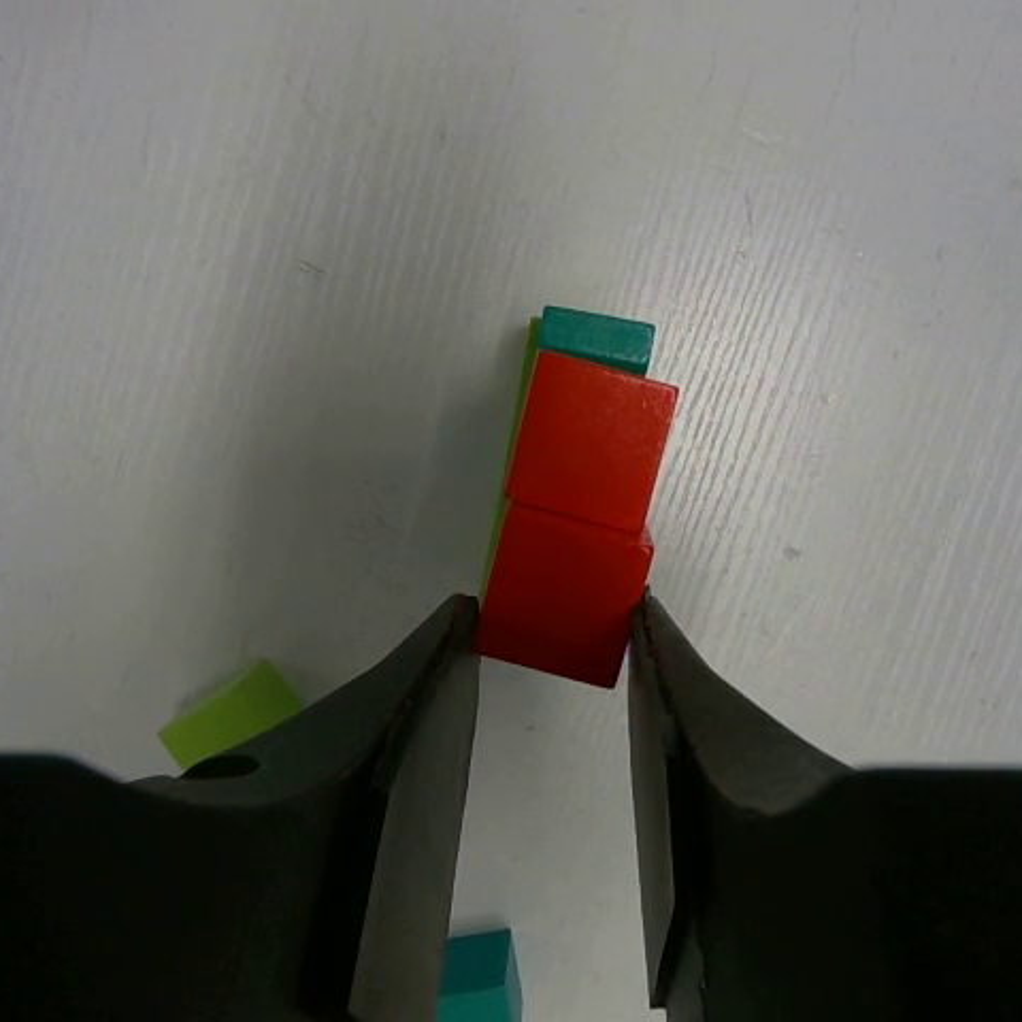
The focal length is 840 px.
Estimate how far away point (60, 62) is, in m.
0.208
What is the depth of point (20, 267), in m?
0.215
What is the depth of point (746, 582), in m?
0.238
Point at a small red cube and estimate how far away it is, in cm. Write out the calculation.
Position in the image: (569, 580)
Edge pixels: (545, 670), (582, 521)
Size in pixels = √((582 − 545)² + (670 − 521)²) = 154 px
True size ≈ 2.7 cm
Distance = focal length × true size / size in pixels = 840 × 2.7 / 154 = 14.7 cm
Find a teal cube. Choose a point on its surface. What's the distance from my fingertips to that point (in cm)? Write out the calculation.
Where the fingertips would meet: at (554, 616), depth ≈ 14.9 cm
Teal cube: at (616, 341), depth ≈ 18.0 cm
Ahead = object depth − fingertip depth = 18.0 − 14.9 = 3.1 cm
Right of the fingertips ≈ 1.2 cm
Down from the fingertips ≈ -5.6 cm
Distance = √(ahead² + right² + down²) = √(3.1² + 1.2² + (-5.6)²) = 6.5 cm
